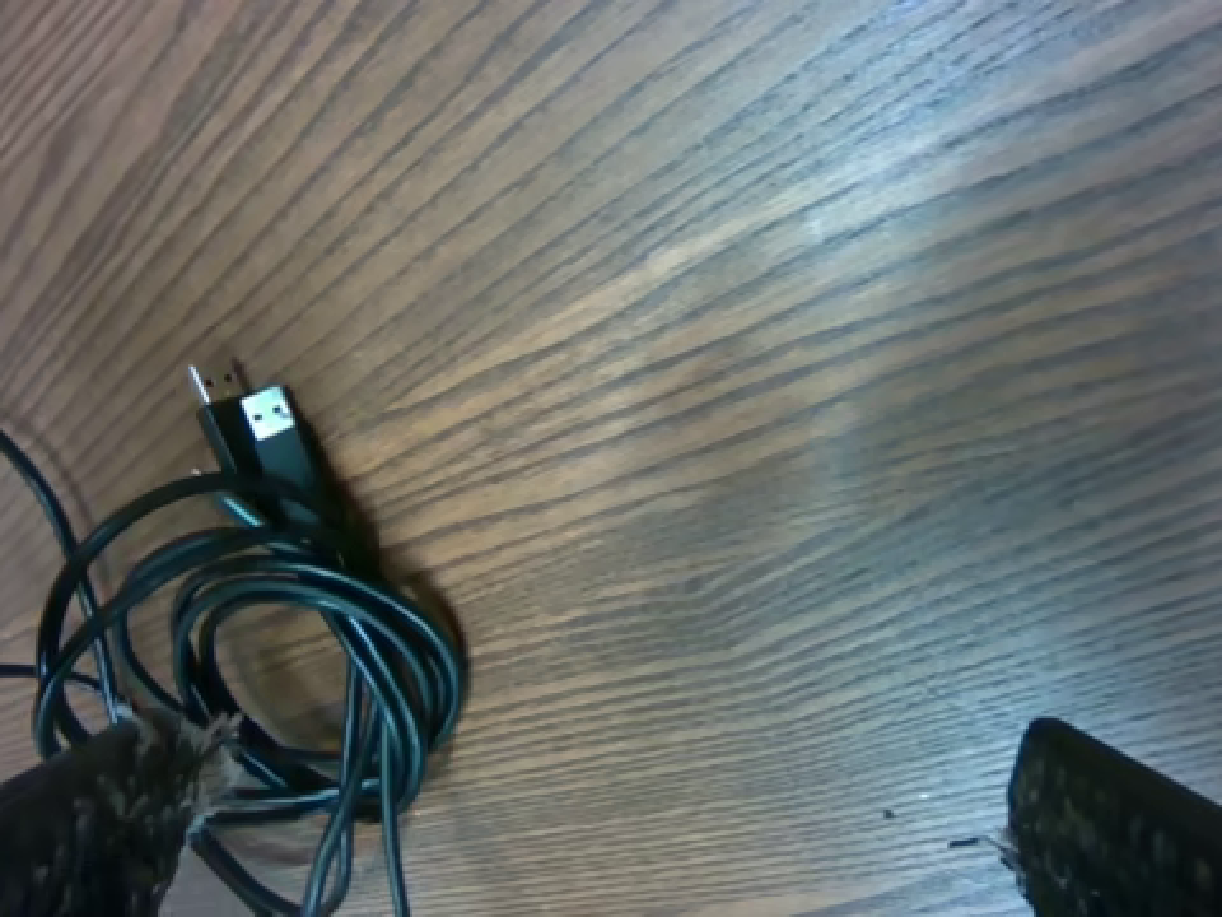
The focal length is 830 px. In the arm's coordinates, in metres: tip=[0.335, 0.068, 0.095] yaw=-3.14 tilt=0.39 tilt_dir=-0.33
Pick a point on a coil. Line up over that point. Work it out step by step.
Coil: at (266, 635)
Spot straight below the gripper: (782, 481)
Gap right in the image ≈ -0.164 m
Gap up in the image ≈ -0.076 m
Image right, in the arm's axes = (cos(yaw), sin(yaw)) = (cos(-3.14), sin(-3.14)) = (-1.000, -0.002)
Image up, in the arm's axes = (-sin(yaw), cos(yaw)) = (0.002, -1.000)
Move = gap right × image right + gap up × image up = -0.164 × (-1.000, -0.002) + (-0.076) × (0.002, -1.000) = (0.164, 0.076) m
Goal = tip + move = (0.335, 0.068) + (0.164, 0.076) = (0.499, 0.144) m
Length of the move = √(0.164² + 0.076²) = 0.181 m
Lined up before the move (within 0.02 m)? 0.181 ≥ 0.02, so no
